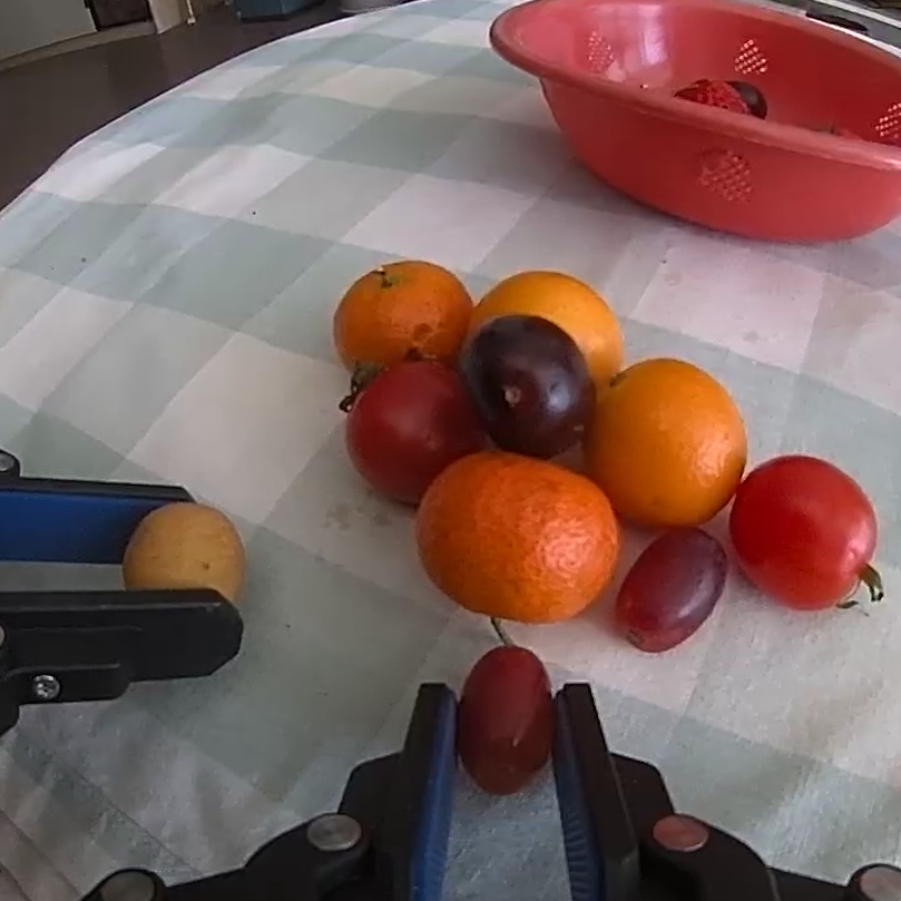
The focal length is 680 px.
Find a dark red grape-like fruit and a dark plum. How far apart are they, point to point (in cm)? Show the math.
Dark red grape-like fruit: pixel (672, 590), depth ≈ 13.1 cm
Dark plum: pixel (529, 384), depth ≈ 12.2 cm
Difference in the image plane ≈ 4.8 cm
Depth difference = 13.1 − 12.2 = 0.9 cm
Distance = √(difference in the image plane² + depth difference²) = √(4.8² + 0.9²) = 4.9 cm
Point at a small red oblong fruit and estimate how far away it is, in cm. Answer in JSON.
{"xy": [505, 732], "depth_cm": 11.6}
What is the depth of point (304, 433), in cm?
17.5
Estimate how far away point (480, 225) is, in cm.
22.4
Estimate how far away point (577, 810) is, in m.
0.090
